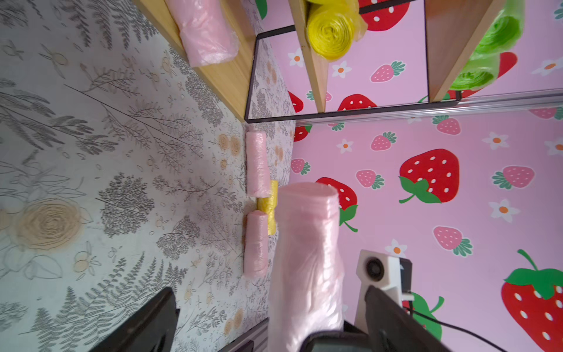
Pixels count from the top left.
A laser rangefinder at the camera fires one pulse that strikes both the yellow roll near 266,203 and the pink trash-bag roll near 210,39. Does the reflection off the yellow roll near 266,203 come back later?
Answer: yes
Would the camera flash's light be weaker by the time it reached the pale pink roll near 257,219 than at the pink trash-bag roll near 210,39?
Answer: yes
